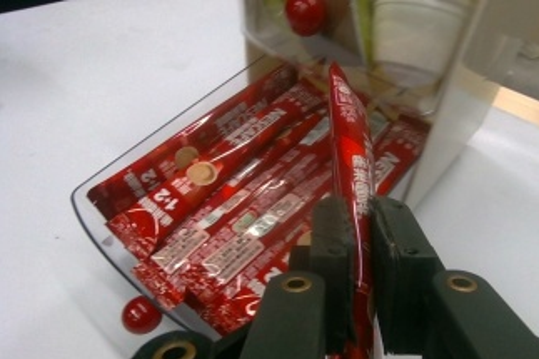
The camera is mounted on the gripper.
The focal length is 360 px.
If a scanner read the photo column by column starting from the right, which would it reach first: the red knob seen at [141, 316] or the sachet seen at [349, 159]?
the sachet

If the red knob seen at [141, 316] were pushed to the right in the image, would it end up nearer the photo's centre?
yes

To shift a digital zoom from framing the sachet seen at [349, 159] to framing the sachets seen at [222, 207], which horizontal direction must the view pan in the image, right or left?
left

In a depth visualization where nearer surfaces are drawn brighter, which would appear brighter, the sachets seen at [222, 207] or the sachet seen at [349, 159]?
the sachet

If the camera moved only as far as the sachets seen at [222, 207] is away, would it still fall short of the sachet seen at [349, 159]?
no

